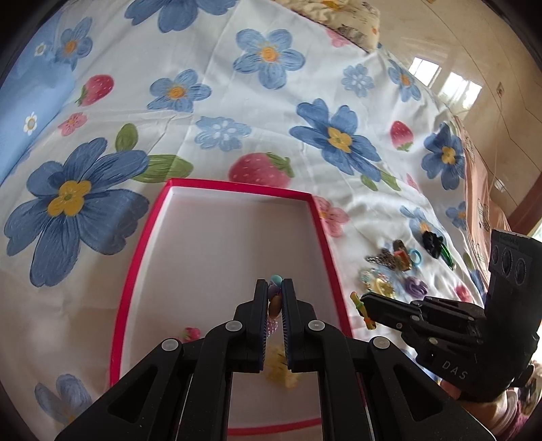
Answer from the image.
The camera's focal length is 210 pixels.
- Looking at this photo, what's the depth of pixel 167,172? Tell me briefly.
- Close to 29.4 centimeters.
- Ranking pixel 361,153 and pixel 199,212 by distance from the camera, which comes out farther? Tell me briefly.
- Pixel 361,153 is further away.
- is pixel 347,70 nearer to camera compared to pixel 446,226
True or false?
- true
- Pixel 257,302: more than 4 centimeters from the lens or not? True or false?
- true
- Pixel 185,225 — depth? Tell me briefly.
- 24.9 centimeters, roughly.
